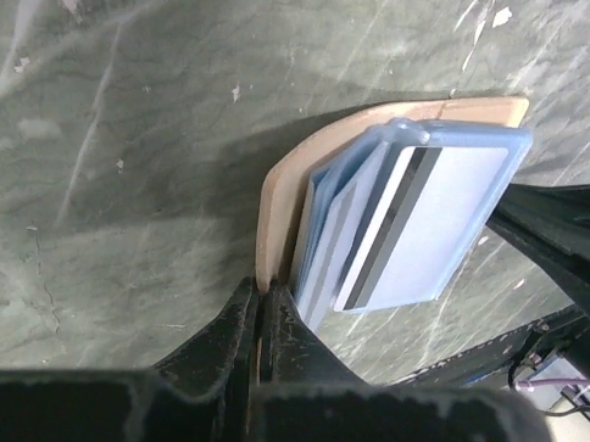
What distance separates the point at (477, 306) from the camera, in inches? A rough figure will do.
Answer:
Close to 14in.
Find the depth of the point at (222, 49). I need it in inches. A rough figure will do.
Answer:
Estimated at 5in.
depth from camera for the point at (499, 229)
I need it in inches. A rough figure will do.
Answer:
Looks like 9in.
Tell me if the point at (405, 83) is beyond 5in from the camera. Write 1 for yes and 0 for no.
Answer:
1
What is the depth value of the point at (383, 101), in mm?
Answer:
That's 169mm.
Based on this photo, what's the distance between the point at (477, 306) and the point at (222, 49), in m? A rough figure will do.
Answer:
Close to 0.29m.
